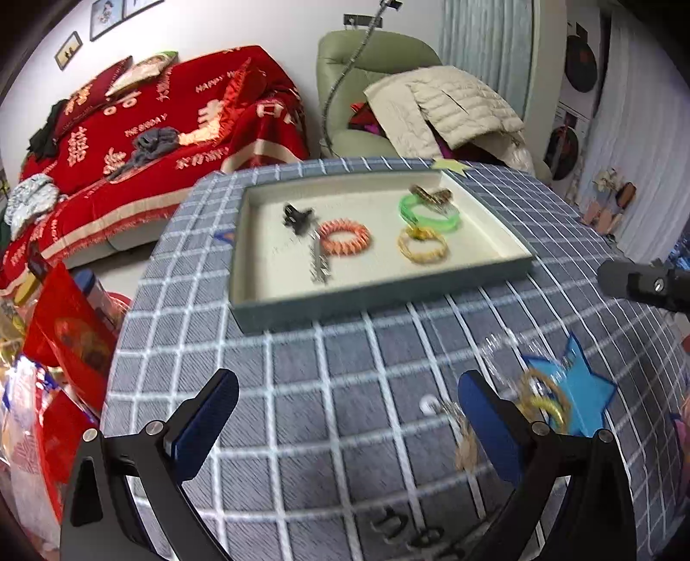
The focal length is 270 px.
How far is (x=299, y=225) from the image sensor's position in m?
0.28

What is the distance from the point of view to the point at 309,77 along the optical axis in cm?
119.6

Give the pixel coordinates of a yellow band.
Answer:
[422, 246]

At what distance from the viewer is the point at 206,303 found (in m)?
0.22

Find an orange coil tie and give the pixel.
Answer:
(345,237)

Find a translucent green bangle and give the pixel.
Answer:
(429, 214)

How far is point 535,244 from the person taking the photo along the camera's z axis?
294 mm

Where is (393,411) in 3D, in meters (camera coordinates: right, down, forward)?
(0.029, 0.076, 0.161)

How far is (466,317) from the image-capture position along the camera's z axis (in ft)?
0.70

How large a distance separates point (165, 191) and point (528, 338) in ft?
3.82

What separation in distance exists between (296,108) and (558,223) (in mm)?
1396

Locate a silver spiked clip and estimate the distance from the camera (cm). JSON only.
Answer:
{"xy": [320, 263], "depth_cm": 24.0}

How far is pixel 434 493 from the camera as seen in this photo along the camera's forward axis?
0.12 metres

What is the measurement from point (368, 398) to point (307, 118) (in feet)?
5.54

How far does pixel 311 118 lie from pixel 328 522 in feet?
5.80

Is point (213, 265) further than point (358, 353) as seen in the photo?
Yes

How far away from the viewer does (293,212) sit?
0.920ft

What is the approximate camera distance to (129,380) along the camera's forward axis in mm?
159

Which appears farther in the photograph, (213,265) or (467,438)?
(213,265)

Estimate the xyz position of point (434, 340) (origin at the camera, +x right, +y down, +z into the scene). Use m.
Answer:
(0.067, 0.035, 0.198)
